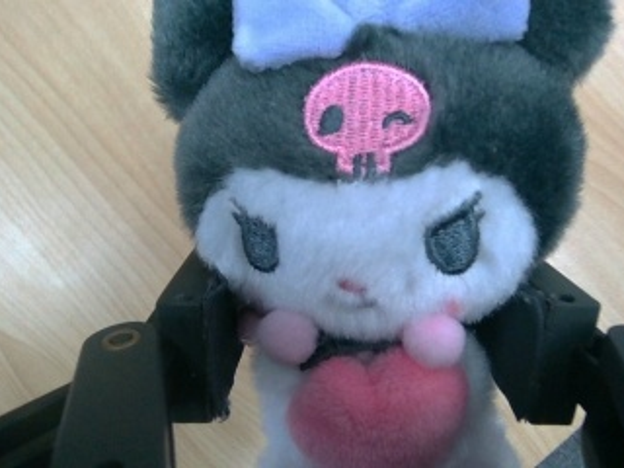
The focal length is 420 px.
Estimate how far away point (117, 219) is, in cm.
27.1
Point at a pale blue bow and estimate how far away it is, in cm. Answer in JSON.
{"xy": [287, 30], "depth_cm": 6.1}
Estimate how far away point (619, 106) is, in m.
0.27
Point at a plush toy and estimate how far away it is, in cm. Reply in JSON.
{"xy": [383, 139], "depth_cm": 6.3}
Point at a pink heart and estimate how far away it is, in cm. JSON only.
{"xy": [377, 412], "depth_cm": 7.0}
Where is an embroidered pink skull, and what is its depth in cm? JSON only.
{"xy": [367, 106], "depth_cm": 6.2}
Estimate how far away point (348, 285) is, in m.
0.07
